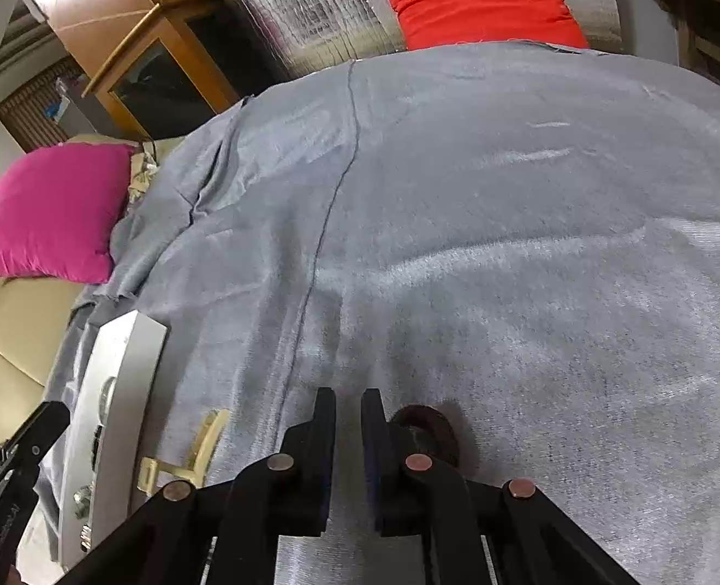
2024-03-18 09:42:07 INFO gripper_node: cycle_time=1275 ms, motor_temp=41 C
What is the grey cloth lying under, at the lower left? The grey cloth is under a long white box-like holder and a yellowish bracket-shaped piece.
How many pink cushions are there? Just one
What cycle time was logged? The logged cycle time was 1275 ms.
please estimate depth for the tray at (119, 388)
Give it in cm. 24.8 cm
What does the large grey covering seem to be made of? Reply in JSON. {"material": "fabric"}
